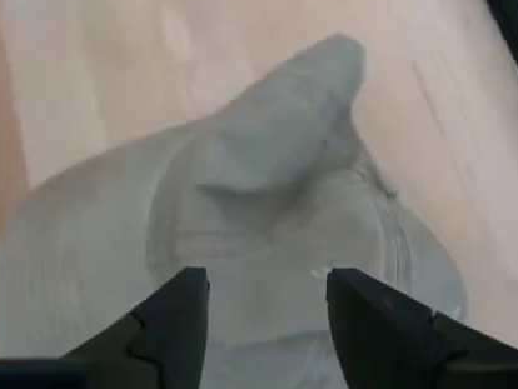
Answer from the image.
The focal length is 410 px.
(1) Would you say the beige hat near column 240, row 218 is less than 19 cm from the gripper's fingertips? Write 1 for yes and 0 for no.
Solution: 1
